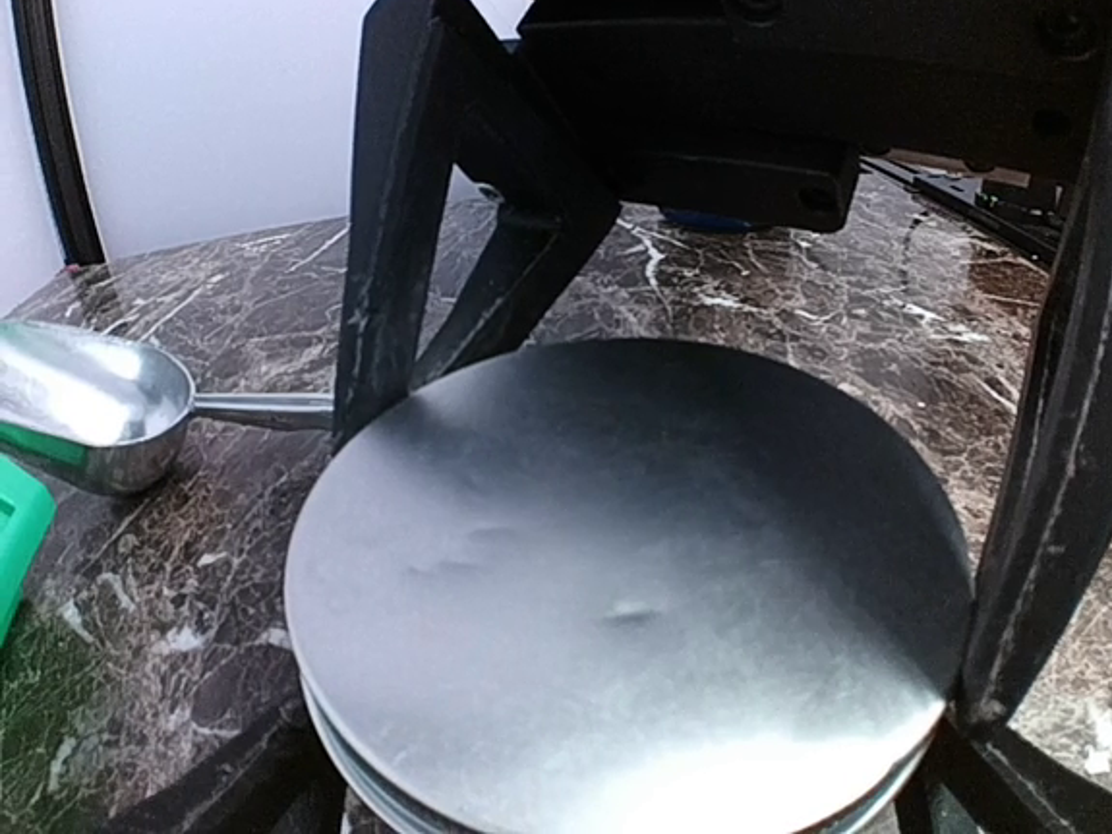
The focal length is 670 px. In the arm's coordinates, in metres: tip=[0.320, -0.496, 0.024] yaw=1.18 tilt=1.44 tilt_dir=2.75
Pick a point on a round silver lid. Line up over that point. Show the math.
Round silver lid: at (629, 587)
Where the gripper would land: (619, 724)
Gap right in the image ≈ 0.002 m
Gap up in the image ≈ -0.005 m, ignoring height (the point only appears above the landing spot because of the viewpoint)
Image right, in the arm's axes = (cos(yaw), sin(yaw)) = (cos(1.18), sin(1.18)) = (0.381, 0.925)
Image up, in the arm's axes = (-sin(yaw), cos(yaw)) = (-0.925, 0.381)
Move = gap right * image right + gap up * image up = 0.002 * (0.381, 0.925) + (-0.005) * (-0.925, 0.381) = (0.005, 0.000) m
Goal = tip + move = (0.320, -0.496) + (0.005, 0.000) = (0.325, -0.496) m
Distance to move = sqrt(0.005^2 + 0.000^2) = 0.005 m
Already lined up (within 0.02 m)? 0.005 < 0.02, so yes
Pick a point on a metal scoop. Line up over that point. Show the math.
Metal scoop: at (97, 407)
Where the gripper would land: (619, 724)
Gap right in the image ≈ -0.177 m
Gap up in the image ≈ 0.099 m
Image right, in the arm's axes = (cos(yaw), sin(yaw)) = (cos(1.18), sin(1.18)) = (0.381, 0.925)
Image up, in the arm's axes = (-sin(yaw), cos(yaw)) = (-0.925, 0.381)
Move = gap right * image right + gap up * image up = -0.177 * (0.381, 0.925) + 0.099 * (-0.925, 0.381) = (-0.159, -0.126) m
Goal = tip + move = (0.320, -0.496) + (-0.159, -0.126) = (0.161, -0.622) m
Distance to move = sqrt((-0.159)^2 + (-0.126)^2) = 0.203 m
Already lined up (within 0.02 m)? 0.203 >= 0.02, so no
